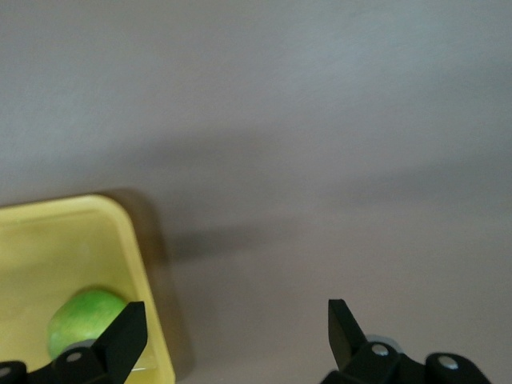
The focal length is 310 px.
Operator: How far do I need to slide sideways to line up with the apple @ (82, 321) (metres)? Digits only. Count left as positive.
Robot: 0.163
Operator: What's the forward offset of the apple @ (82, 321) from the fingertips along the tool axis (metres)? Digits only.
Robot: 0.136
Operator: In the camera's picture, would you move the gripper up or down to point at the apple @ (82, 321)?
Robot: down
